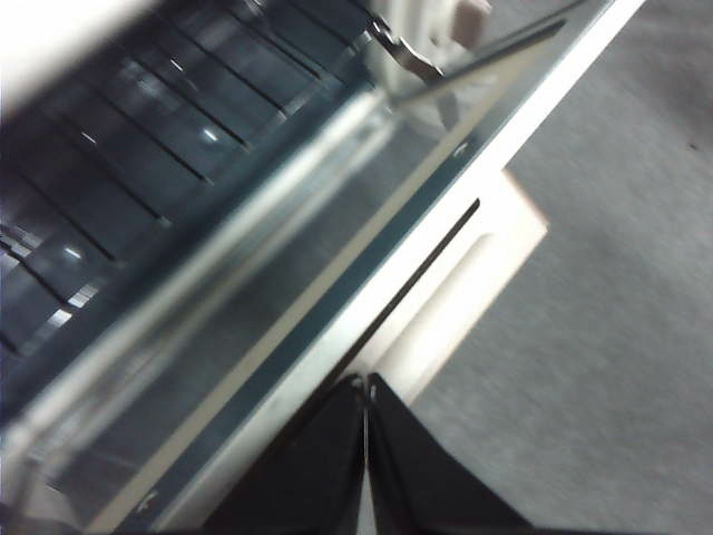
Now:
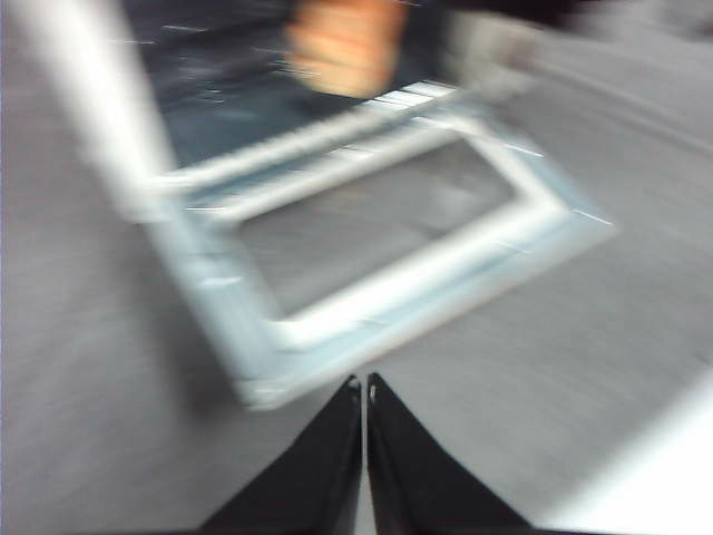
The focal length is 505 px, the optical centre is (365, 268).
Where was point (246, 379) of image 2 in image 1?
out of view
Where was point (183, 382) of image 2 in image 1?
out of view
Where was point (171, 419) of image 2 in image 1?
out of view
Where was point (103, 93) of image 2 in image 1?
out of view
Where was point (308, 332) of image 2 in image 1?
out of view
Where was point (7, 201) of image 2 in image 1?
out of view
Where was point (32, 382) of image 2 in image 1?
out of view
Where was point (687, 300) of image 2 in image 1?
out of view
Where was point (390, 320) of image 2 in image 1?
out of view
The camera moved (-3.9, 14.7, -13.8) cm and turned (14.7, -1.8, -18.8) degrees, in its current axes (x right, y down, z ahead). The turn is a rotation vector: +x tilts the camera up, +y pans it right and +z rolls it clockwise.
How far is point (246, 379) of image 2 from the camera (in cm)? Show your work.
In image 1: out of view, so can't triangulate
Depth by eye ≈ 28.2 cm
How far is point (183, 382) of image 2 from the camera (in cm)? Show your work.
In image 1: out of view, so can't triangulate
Depth by eye ≈ 31.8 cm
